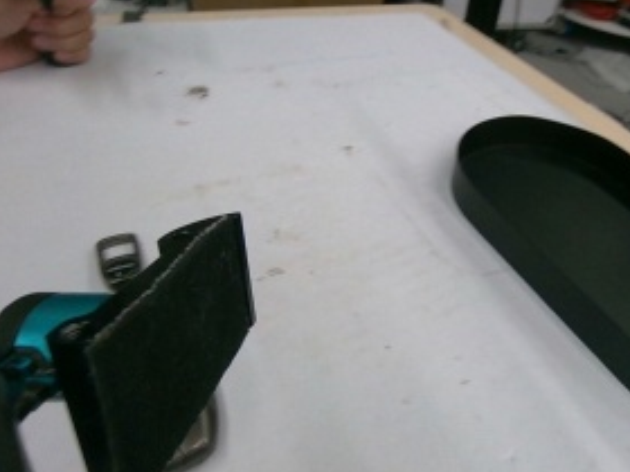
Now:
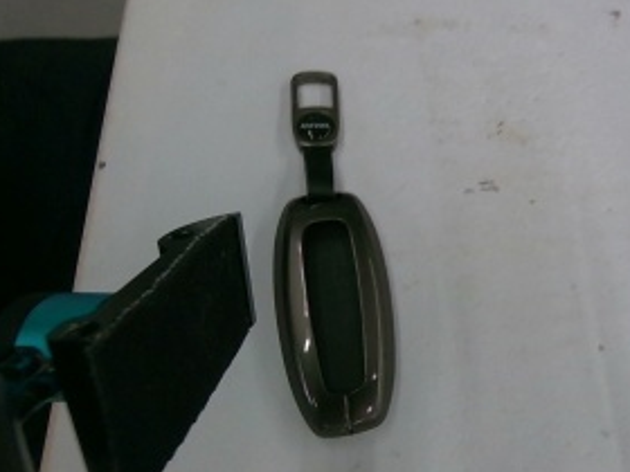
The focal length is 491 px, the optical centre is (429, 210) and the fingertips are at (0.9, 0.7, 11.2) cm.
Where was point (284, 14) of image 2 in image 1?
[83, 206]
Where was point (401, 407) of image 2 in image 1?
[232, 440]
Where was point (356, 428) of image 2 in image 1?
[187, 463]
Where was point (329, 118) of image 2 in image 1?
[133, 259]
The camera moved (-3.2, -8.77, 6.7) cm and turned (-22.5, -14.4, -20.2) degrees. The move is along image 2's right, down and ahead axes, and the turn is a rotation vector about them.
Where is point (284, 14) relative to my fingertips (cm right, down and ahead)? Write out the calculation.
Match in image 1: (83, 206)
Lens distortion: small
With the camera's turn undone = (83, 206) rotated by (22.5, 14.4, 20.2) degrees = (267, -83)
Shift in y = -83 − 14 = -97 px
Pixels from centre = -83 − 210 = -293 px
Depth = (focal length × move down − pixels from centre × move ahead) / shift = (491 × (-8.77) − (-293) × 6.7) / (-97) = (-4306.07 − (-1963.1)) / (-97) = -2342.97 / (-97) = 24.2 cm
Right of the camera = (x − centre x) × depth / focal length = (284 − 429) × 24.2 / 491 = -7.1 cm
Down from the camera = (y − centre y) × depth / focal length = (14 − 210) × 24.2 / 491 = -9.7 cm
Offset = (right, down, depth) − fingertips = (-7.1, -9.7, 24.2) − (0.9, 0.7, 11.2) = (-8.0, -10.4, 13.0) cm
Between the fingers? no
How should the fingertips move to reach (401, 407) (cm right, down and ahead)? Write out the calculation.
Match in image 1: (232, 440)
Lens distortion: small
With the camera's turn undone = (232, 440) rotated by (22.5, 14.4, 20.2) degrees = (347, 178)
Shift in y = 178 − 407 = -229 px
Pixels from centre = 178 − 210 = -32 px
Depth = (focal length × move down − pixels from centre × move ahead) / shift = (491 × (-8.77) − (-32) × 6.7) / (-229) = (-4306.07 − (-214.4)) / (-229) = -4091.67 / (-229) = 17.9 cm
Right of the camera = (x − centre x) × depth / focal length = (401 − 429) × 17.9 / 491 = -1.0 cm
Down from the camera = (y − centre y) × depth / focal length = (407 − 210) × 17.9 / 491 = 7.2 cm
Offset = (right, down, depth) − fingertips = (-1.0, 7.2, 17.9) − (0.9, 0.7, 11.2) = (-1.9, 6.5, 6.7) cm
Between the fingers? no
